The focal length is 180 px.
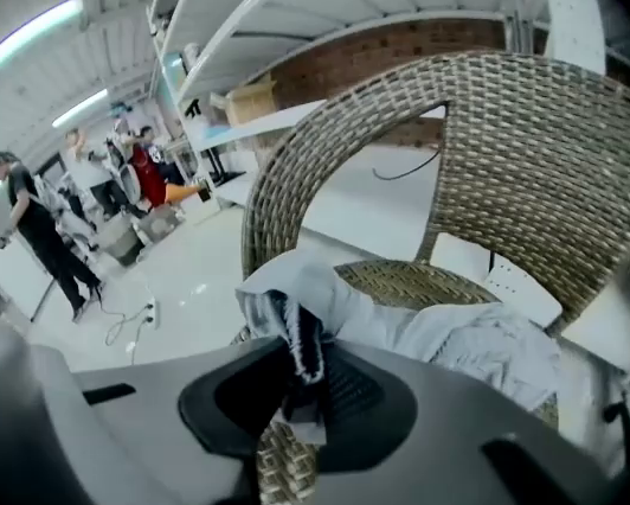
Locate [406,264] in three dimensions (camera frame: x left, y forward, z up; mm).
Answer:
(-148, 273, -20)

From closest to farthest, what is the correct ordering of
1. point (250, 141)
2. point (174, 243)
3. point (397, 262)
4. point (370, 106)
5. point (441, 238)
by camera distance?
point (370, 106) < point (441, 238) < point (397, 262) < point (174, 243) < point (250, 141)

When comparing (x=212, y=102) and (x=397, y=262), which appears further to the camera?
(x=212, y=102)

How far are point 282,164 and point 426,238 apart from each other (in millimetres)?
236

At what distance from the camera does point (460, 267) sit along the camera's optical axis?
0.788 ft

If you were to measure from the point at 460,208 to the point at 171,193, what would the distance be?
203.9 cm

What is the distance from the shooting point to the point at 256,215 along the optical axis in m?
0.21

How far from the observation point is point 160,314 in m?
0.73

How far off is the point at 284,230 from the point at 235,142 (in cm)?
234.9

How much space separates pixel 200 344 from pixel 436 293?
0.81 meters

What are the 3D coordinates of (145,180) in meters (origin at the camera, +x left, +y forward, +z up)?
(1.934, 1.458, 0.837)

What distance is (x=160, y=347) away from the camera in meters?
0.59

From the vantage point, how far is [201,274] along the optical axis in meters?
0.92

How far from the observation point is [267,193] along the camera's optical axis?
209 millimetres

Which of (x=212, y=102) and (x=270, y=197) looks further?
(x=212, y=102)

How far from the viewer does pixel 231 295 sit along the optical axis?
30.42 inches

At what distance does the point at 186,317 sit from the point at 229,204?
3.980ft

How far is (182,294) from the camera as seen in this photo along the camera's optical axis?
2.691 ft

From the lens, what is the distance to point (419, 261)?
0.27m

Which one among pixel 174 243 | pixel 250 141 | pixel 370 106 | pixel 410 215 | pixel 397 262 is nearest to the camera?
pixel 370 106

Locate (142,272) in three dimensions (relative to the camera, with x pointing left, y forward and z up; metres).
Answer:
(1.360, 1.052, -0.157)

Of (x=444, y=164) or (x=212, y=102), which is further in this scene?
(x=212, y=102)

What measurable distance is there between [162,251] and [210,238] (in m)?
0.52
